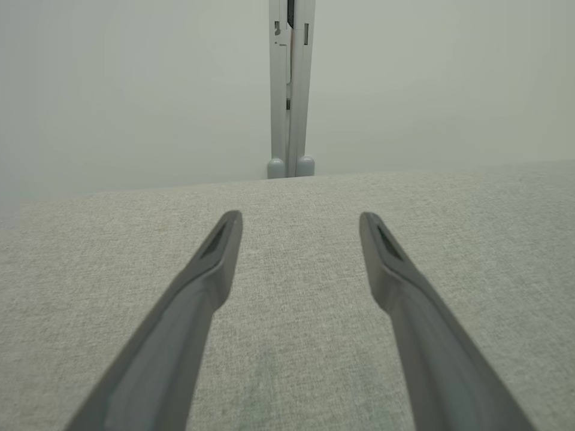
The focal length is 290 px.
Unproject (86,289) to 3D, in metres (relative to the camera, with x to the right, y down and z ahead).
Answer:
(-0.124, 0.046, 0.180)

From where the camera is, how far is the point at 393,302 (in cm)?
7.6

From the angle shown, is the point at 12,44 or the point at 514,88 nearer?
the point at 12,44

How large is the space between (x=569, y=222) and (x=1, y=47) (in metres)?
0.77

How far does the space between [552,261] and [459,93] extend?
564 mm

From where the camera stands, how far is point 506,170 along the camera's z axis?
35.8 cm

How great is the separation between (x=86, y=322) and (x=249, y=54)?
19.53 inches

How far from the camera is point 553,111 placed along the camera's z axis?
0.72 meters

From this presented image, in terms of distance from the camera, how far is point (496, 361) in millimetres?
145

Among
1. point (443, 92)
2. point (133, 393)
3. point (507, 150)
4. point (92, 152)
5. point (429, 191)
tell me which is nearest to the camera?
point (133, 393)

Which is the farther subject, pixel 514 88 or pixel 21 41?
pixel 514 88

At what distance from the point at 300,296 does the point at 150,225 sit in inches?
5.40

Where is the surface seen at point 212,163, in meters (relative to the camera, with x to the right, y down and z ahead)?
(-0.156, -0.111, 0.614)

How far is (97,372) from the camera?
0.14 m

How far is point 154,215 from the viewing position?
24.9 centimetres

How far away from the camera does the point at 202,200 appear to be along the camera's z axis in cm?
27.0

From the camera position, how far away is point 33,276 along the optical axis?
0.19 m

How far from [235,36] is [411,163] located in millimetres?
487

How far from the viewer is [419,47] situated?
56.2cm

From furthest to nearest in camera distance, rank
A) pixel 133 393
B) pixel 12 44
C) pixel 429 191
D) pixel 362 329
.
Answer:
pixel 12 44 > pixel 429 191 > pixel 362 329 > pixel 133 393

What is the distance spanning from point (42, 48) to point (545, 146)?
1.16 m

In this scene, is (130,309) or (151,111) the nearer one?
(130,309)

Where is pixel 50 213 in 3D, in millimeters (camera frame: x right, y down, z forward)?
(-209, -2, 254)
